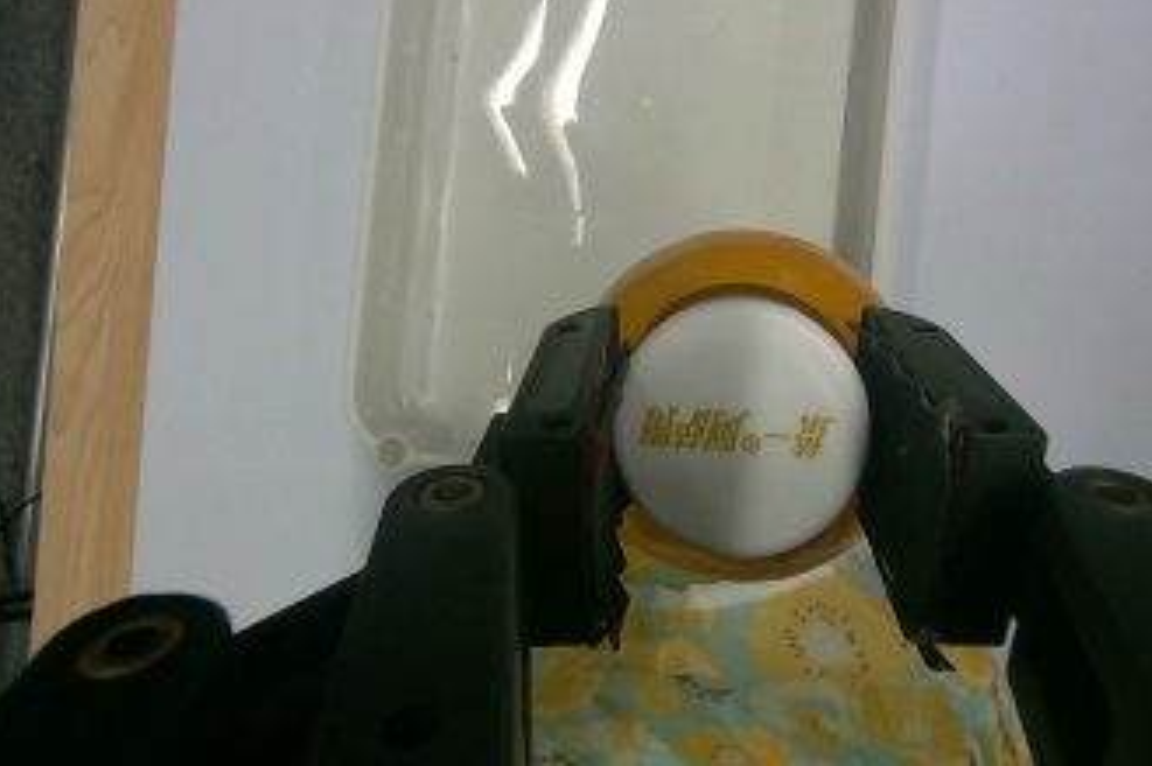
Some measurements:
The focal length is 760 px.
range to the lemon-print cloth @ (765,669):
0.238 m
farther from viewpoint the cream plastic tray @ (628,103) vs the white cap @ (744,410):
the cream plastic tray
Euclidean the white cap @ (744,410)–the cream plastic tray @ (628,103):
0.258 m
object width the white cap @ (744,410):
0.030 m
